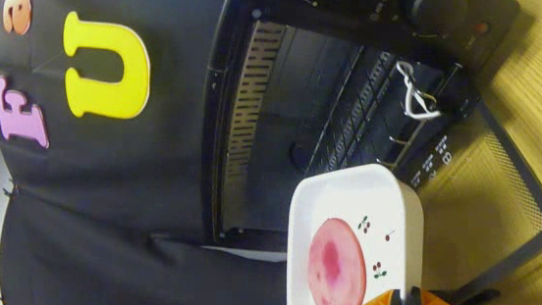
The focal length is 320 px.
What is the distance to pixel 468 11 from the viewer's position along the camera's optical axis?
14.5 cm

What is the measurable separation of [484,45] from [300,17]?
124 mm

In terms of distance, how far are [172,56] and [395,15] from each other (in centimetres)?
55.1

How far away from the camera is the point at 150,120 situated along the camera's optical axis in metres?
0.711

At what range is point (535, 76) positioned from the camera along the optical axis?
5.41 inches

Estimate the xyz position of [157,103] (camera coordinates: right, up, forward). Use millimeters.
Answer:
(-273, 122, 683)

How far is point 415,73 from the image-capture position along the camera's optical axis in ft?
0.653

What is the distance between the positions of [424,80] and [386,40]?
0.053 metres

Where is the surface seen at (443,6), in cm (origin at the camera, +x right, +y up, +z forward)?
(8.4, 9.5, 13.8)

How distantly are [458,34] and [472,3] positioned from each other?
2.7 cm

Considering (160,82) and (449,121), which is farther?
(160,82)

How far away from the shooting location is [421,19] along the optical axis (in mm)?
146

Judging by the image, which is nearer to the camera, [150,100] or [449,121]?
[449,121]

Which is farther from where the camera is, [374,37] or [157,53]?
[157,53]

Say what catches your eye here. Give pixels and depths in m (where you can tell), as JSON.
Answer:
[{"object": "food", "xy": [338, 271]}, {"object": "white plate", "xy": [357, 197]}, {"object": "toaster oven", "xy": [365, 1], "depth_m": 0.147}]

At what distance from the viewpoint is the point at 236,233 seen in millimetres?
330

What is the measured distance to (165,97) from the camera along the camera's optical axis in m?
0.672

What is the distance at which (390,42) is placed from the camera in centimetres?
16.7
